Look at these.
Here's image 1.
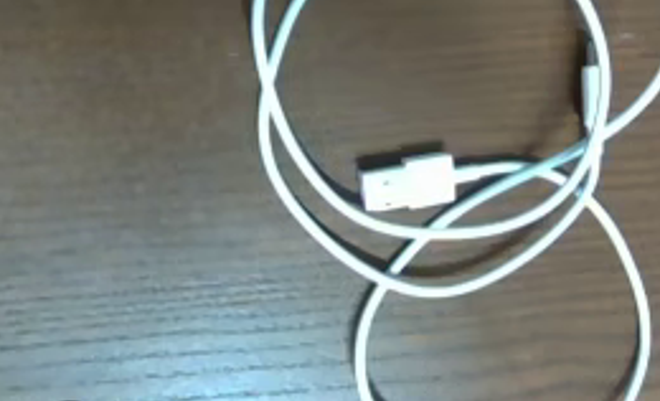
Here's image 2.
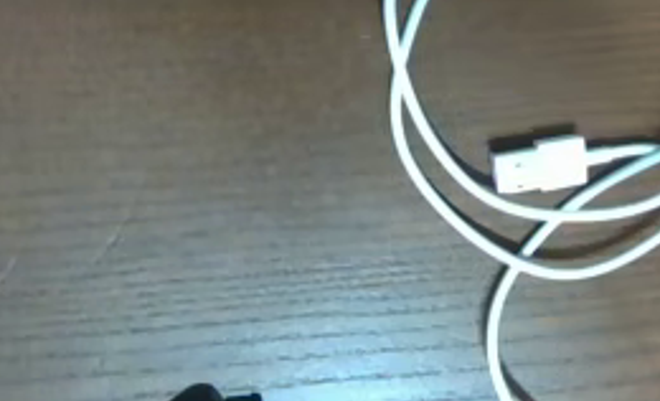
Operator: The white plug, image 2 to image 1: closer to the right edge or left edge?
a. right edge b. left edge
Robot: b. left edge
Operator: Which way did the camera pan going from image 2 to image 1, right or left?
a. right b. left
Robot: a. right
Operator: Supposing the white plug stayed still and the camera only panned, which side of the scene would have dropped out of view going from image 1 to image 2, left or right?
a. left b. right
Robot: b. right
